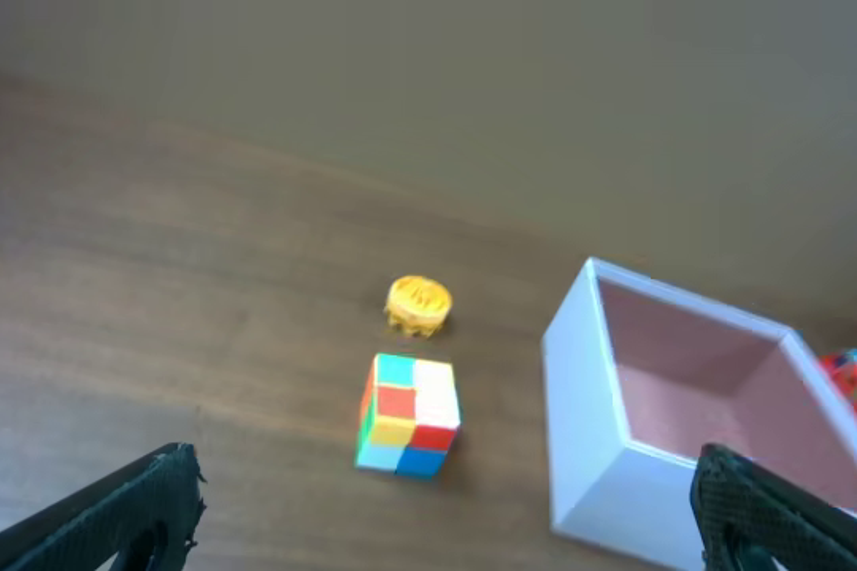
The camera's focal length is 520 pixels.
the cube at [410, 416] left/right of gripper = left
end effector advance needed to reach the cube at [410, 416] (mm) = 157
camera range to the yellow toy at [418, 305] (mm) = 414
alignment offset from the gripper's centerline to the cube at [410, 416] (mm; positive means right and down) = [-21, 120]
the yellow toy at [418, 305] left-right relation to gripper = left
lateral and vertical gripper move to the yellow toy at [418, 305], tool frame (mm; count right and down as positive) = [-24, 123]
